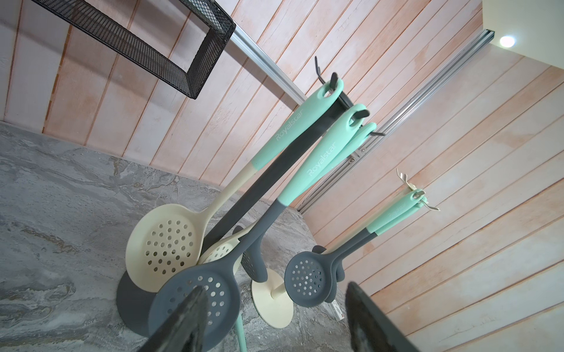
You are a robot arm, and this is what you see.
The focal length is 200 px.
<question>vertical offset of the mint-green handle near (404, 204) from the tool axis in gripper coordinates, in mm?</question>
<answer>Down: 102 mm.</answer>
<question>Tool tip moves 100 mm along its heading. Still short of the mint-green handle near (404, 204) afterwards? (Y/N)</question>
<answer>Y.</answer>
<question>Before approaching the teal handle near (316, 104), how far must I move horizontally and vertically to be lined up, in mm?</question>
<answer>Right: 33 mm and up: 66 mm.</answer>
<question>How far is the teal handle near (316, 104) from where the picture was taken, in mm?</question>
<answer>169 mm.</answer>
